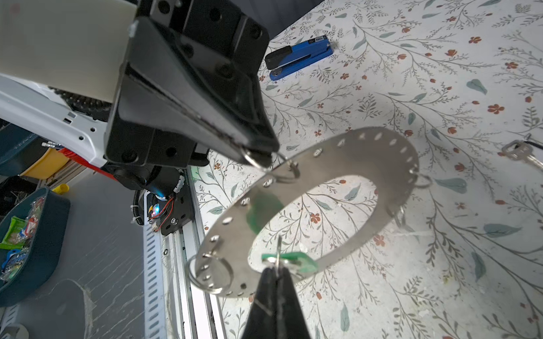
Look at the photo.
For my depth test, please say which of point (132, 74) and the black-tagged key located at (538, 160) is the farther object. The black-tagged key located at (538, 160)
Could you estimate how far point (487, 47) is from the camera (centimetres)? 33.7 cm
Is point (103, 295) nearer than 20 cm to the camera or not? No
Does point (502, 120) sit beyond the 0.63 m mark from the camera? No
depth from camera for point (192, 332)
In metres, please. 0.334 m
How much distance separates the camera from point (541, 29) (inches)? 12.4 in
